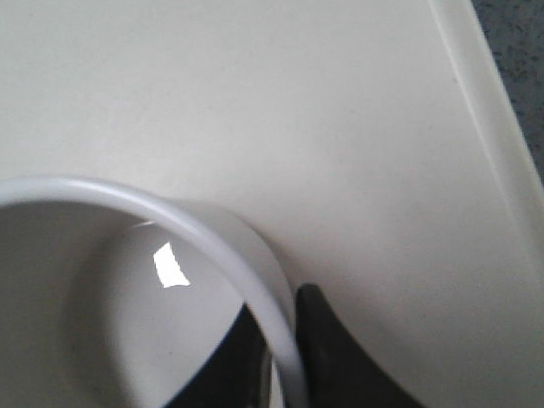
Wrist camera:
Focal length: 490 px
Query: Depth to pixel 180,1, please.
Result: 19.0 cm
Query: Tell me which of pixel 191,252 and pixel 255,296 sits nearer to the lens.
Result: Pixel 255,296
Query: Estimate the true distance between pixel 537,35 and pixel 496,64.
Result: 1.9 cm
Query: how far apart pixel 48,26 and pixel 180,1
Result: 5.2 cm
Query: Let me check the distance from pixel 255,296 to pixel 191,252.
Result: 9.4 cm
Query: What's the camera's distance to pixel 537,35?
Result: 18.4 cm
